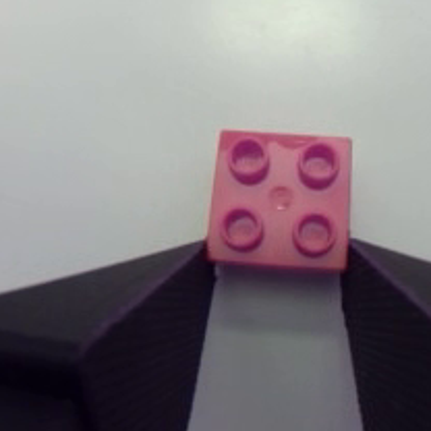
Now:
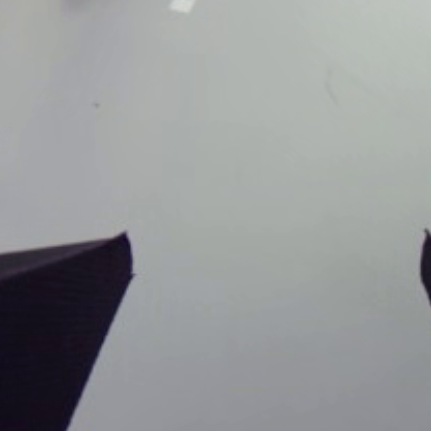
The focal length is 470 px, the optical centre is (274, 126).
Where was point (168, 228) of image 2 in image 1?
out of view
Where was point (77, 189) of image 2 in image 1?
out of view
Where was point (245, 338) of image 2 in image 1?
out of view
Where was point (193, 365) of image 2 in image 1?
out of view
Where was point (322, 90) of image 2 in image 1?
out of view
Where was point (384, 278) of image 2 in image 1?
out of view
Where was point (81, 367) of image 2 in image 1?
on the gripper
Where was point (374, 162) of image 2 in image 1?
out of view
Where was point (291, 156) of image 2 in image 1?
out of view
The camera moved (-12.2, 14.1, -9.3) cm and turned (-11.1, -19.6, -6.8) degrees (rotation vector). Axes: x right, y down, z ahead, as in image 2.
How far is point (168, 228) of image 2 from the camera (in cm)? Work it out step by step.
Same point in image 1: out of view, so can't triangulate
Depth by eye ≈ 24.0 cm
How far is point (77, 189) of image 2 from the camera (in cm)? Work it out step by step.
Same point in image 1: out of view, so can't triangulate
Depth by eye ≈ 26.6 cm
